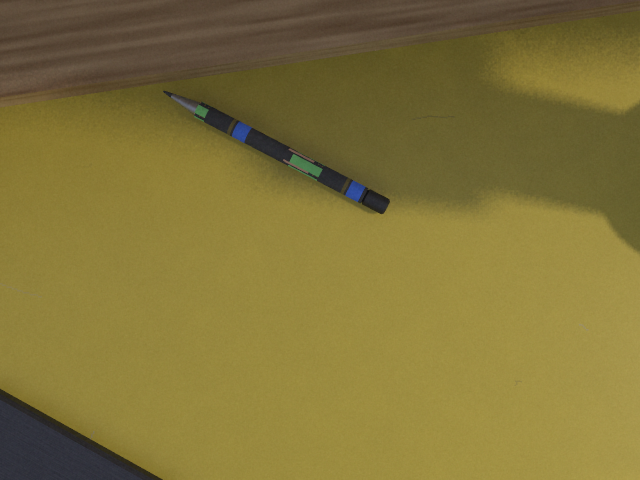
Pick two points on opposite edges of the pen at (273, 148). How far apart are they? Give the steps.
Actual size ≈ 12.6 cm
Edges: (163, 91), (386, 207)
Size in the image = √((386 - 163)² + (207 - 91)²) = 251 px
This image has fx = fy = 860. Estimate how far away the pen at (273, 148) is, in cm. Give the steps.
Distance = focal length × actual size / size in the image = 860 × 12.6 / 251 = 43.2 cm
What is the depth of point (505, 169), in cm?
43.6
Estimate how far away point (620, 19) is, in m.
0.44
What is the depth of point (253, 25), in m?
0.42
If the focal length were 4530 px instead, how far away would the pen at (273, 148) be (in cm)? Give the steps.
Distance = focal length × actual size / size in the image = 4530 × 12.6 / 251 = 227.4 cm
